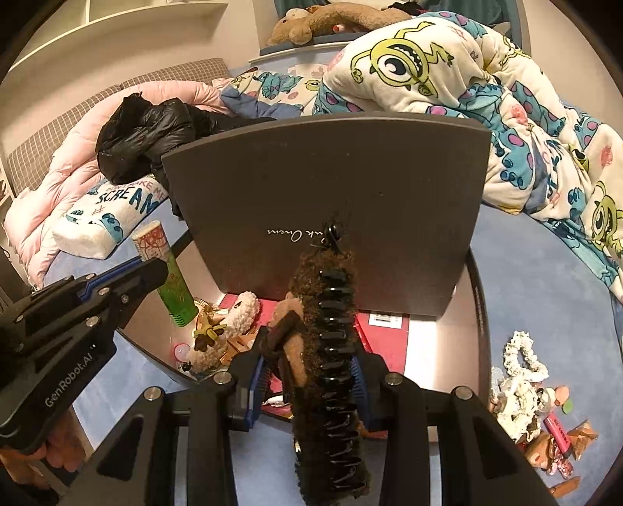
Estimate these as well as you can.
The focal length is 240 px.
Tell which is farther away: the spot at (437, 378) or the furry clip seen at (330, 350).
Answer: the spot at (437, 378)
Tell which is farther away: the spot at (361, 360) or the spot at (285, 103).
Answer: the spot at (285, 103)
Tell which is farther away: the spot at (303, 80) or the spot at (212, 204).
Answer: the spot at (303, 80)
Tell which is farther away: the spot at (380, 280) or the spot at (245, 330).
Answer: the spot at (245, 330)
What is the Euclidean distance between the furry clip seen at (330, 350) and the spot at (303, 80), in centimeters?
Answer: around 134.5 cm
